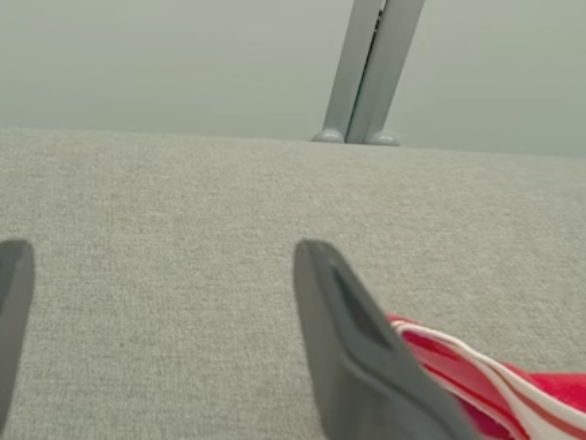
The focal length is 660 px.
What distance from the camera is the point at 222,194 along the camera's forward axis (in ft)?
1.25

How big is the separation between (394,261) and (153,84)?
0.45 m

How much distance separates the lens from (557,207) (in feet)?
1.47

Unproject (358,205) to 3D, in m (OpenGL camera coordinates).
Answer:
(0.036, 0.009, -0.398)

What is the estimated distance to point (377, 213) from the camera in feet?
1.29

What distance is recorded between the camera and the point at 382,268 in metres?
0.35

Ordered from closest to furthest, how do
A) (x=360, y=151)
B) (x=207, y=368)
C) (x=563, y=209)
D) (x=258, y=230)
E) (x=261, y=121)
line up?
(x=207, y=368) < (x=258, y=230) < (x=563, y=209) < (x=360, y=151) < (x=261, y=121)

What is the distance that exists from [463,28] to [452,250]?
0.46 meters

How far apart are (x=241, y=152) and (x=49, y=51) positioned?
1.121ft

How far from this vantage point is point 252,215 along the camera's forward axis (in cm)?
36.3

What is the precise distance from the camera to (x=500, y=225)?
410mm

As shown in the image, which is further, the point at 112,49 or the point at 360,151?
the point at 112,49

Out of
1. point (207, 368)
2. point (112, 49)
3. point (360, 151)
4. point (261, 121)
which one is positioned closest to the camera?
point (207, 368)

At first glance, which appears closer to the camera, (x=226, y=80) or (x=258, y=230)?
(x=258, y=230)

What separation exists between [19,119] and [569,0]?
0.61 meters

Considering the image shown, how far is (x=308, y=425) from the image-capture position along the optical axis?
0.830 feet

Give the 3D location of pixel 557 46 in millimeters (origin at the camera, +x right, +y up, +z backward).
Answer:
(282, 191, -805)

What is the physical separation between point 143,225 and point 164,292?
55 mm

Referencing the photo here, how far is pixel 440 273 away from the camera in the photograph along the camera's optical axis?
35.2 cm

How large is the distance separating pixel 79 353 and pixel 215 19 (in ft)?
1.69

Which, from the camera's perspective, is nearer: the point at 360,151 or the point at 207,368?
the point at 207,368

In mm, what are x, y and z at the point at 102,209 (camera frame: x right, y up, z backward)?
(-101, 6, -342)

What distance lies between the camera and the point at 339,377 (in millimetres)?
88
